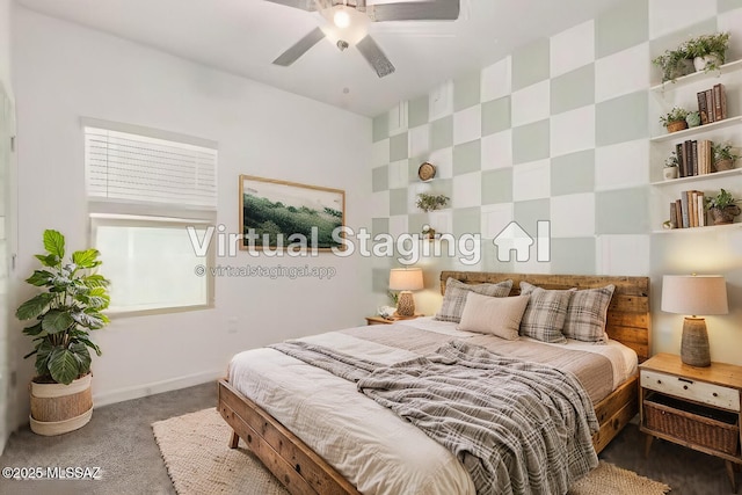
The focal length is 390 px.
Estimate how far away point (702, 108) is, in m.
2.492
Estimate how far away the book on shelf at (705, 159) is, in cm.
244.5
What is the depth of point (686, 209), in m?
2.529
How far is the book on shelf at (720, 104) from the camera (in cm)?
241.6
